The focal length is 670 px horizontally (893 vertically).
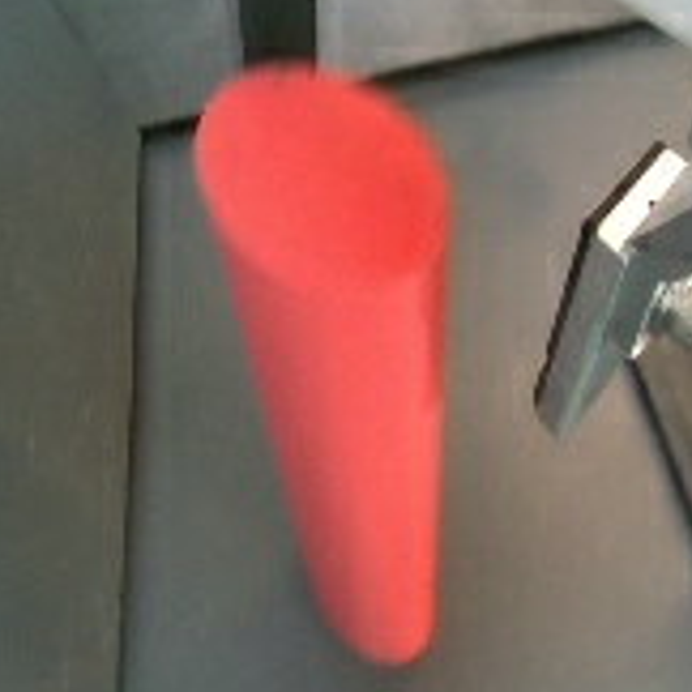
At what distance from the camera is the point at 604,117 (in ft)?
1.11

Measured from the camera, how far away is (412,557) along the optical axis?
0.18 m

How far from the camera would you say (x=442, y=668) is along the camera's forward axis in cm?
22.6

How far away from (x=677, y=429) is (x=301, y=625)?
0.15 m

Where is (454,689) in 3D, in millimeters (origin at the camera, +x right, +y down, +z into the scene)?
(37, 87, 223)

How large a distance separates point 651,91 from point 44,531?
1.057 ft

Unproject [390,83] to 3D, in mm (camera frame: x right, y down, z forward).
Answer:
(25, -107, 364)

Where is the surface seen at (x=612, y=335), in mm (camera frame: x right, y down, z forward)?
(47, -1, 116)

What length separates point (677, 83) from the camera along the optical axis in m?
0.35

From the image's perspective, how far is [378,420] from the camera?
131 mm

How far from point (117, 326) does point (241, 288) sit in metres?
0.18

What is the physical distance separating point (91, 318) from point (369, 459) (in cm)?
17.9

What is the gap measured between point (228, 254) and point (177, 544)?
0.517 ft

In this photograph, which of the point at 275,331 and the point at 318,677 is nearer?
the point at 275,331

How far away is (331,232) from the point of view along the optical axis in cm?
11.4

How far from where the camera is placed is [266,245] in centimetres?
11.4

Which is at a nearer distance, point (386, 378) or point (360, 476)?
point (386, 378)

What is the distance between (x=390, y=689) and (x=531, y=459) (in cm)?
8.6

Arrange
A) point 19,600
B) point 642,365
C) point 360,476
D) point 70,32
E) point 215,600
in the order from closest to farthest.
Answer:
point 360,476 → point 19,600 → point 215,600 → point 642,365 → point 70,32

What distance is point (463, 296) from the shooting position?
0.30 meters

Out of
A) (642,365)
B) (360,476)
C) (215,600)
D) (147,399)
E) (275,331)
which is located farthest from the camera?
(147,399)

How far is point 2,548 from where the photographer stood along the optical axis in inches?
8.50

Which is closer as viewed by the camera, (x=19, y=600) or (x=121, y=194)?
(x=19, y=600)
